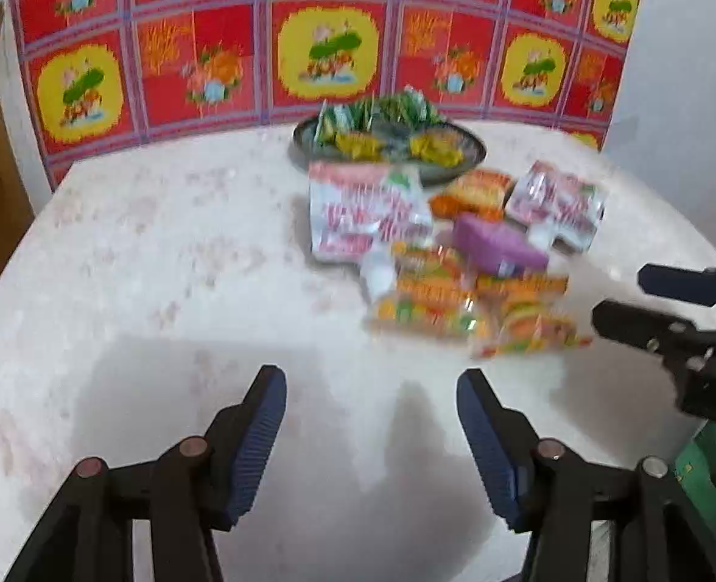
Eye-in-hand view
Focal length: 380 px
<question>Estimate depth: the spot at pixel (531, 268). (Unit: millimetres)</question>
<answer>175 millimetres</answer>
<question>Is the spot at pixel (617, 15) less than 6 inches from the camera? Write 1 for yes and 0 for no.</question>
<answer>0</answer>
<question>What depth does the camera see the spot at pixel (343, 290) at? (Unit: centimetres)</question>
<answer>19.6 centimetres</answer>
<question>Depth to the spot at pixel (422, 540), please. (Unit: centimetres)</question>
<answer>10.9 centimetres</answer>
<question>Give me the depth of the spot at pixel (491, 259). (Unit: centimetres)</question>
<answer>17.8 centimetres</answer>
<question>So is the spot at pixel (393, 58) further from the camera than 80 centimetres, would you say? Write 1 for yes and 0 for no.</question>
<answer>0</answer>
